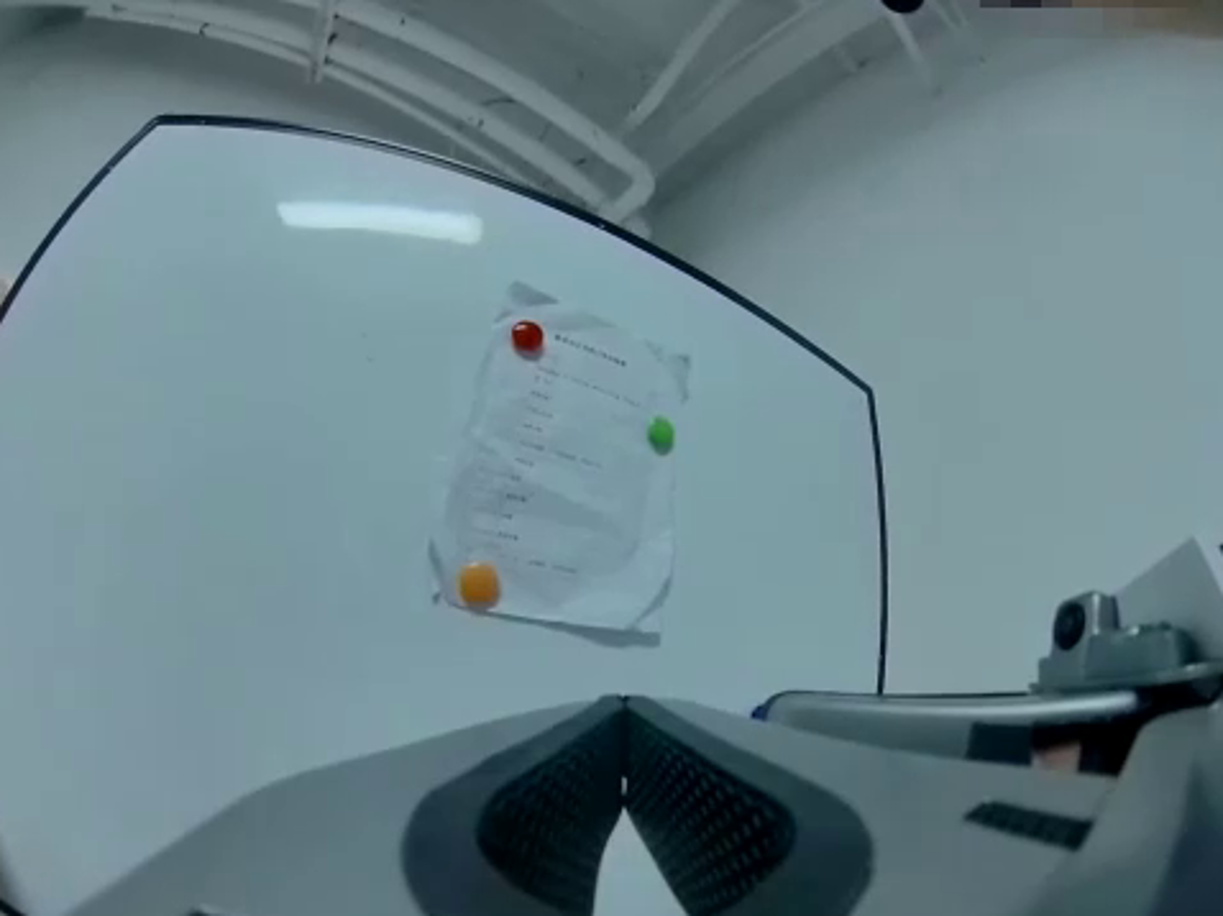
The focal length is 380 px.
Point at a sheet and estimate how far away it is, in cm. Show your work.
Position in the image: (556, 479)
Edge pixels: (462, 436), (671, 496)
Span in the image = sqrt((671 - 462)**2 + (496 - 436)**2) = 217 px
Real span ~ 19.8 cm
Distance = focal length * real span / span in the image = 380 * 19.8 / 217 = 34.7 cm
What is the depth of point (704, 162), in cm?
156.6
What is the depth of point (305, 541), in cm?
23.0
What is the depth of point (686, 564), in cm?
37.1
